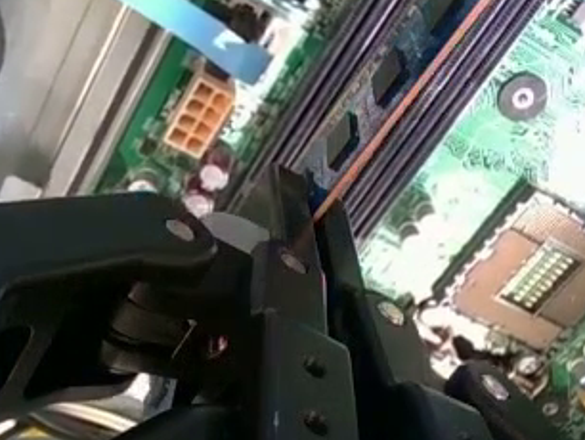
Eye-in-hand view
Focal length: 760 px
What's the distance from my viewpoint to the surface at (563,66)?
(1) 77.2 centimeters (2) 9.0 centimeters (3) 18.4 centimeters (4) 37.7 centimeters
3
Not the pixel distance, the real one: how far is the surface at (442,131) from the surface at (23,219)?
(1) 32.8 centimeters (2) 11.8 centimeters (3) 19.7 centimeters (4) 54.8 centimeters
2
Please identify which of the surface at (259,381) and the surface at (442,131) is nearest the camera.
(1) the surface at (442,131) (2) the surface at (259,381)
2
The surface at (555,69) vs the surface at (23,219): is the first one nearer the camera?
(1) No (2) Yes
1
